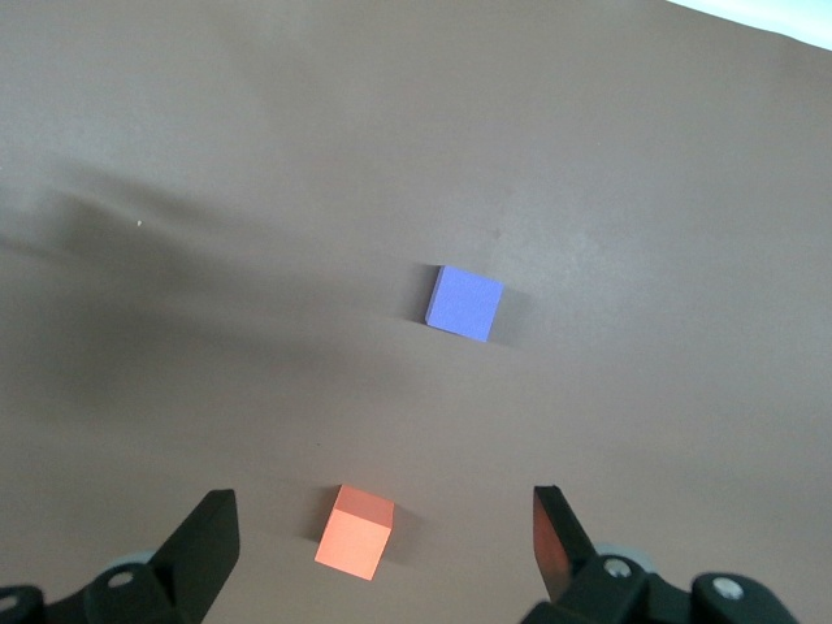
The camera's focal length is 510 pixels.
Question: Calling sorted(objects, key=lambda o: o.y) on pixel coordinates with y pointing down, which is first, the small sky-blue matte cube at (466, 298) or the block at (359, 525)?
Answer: The small sky-blue matte cube

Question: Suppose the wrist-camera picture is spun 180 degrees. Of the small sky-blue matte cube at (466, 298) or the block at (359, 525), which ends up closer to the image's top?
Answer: The block

